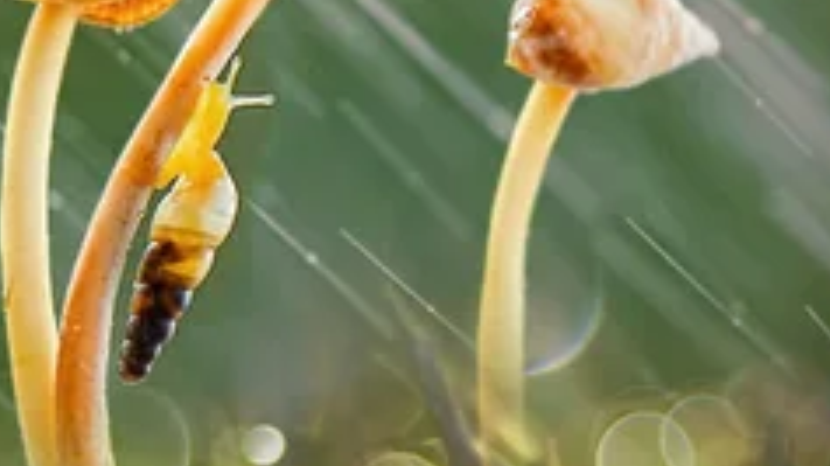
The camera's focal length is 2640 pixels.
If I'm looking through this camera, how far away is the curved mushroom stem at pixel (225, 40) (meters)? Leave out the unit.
0.121
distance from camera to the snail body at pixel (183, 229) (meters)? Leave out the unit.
0.118
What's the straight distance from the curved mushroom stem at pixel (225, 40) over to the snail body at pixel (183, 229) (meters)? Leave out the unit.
0.009
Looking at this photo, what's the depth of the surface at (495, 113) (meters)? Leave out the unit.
0.125
